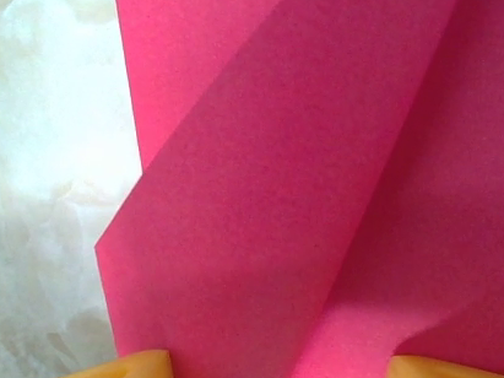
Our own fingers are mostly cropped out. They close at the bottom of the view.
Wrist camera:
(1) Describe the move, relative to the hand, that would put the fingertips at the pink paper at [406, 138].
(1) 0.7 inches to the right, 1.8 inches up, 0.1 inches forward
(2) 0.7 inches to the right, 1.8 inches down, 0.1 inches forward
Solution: (1) 0.7 inches to the right, 1.8 inches up, 0.1 inches forward
